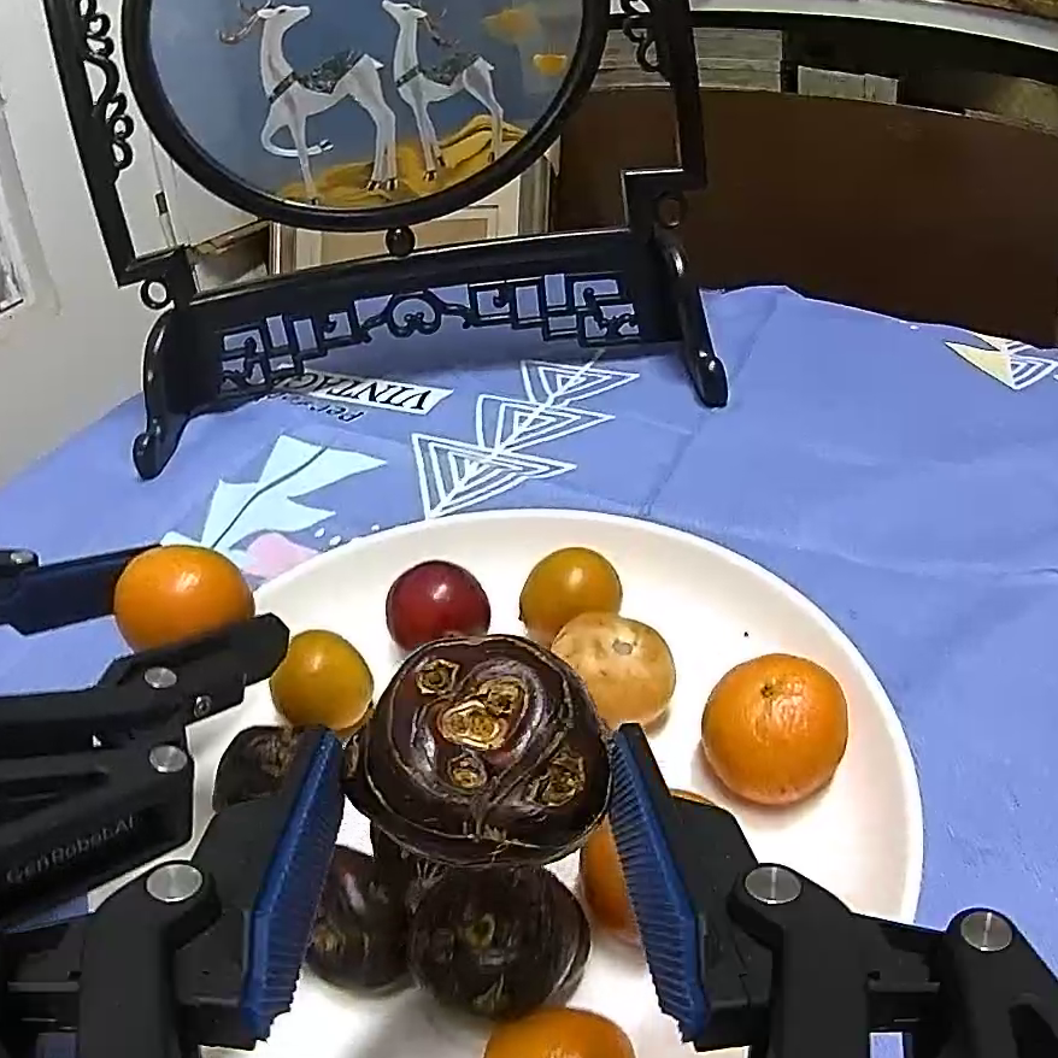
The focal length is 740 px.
Carrying the dark brown wrinkled fruit at (482, 765) to the orange at (776, 711) means a horizontal move to the right in the frame.
Pushing the dark brown wrinkled fruit at (482, 765) to the orange at (776, 711) moves it, in depth from the camera, farther
